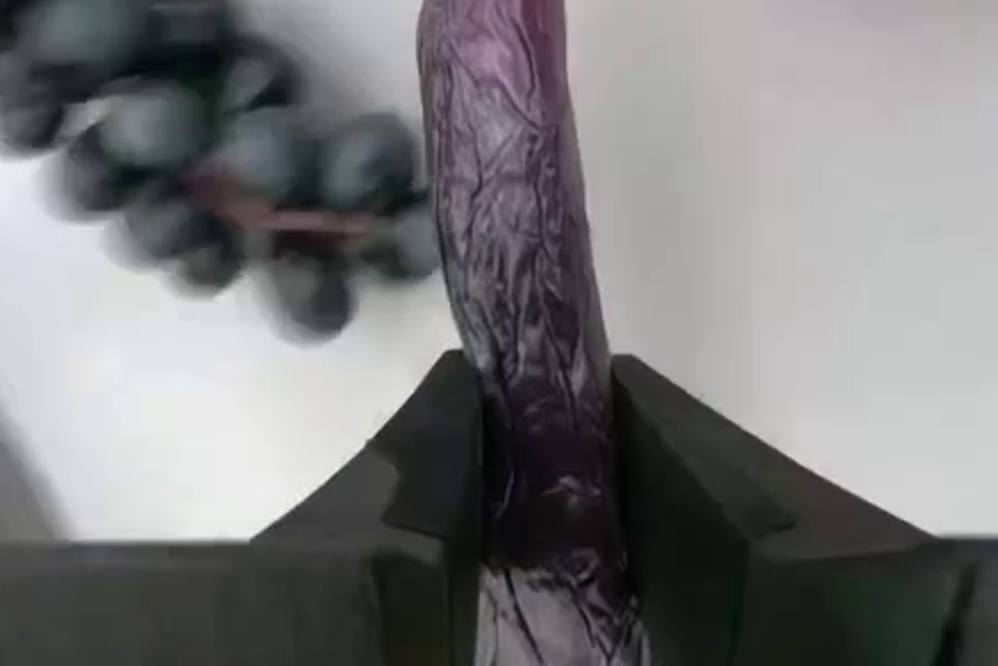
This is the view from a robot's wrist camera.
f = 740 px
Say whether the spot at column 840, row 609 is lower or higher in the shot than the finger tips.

In the shot, the spot at column 840, row 609 appears lower than the finger tips.

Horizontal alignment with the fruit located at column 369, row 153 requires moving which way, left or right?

Left, as far as I can tell.

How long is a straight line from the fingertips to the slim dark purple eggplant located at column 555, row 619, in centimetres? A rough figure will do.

Distance is 3cm.

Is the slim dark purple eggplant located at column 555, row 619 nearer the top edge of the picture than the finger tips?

No.

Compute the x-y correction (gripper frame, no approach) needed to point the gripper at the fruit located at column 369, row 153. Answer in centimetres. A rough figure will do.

Move 3cm to the left and 3cm up.

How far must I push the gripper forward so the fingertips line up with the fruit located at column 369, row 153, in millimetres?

It's 30mm.

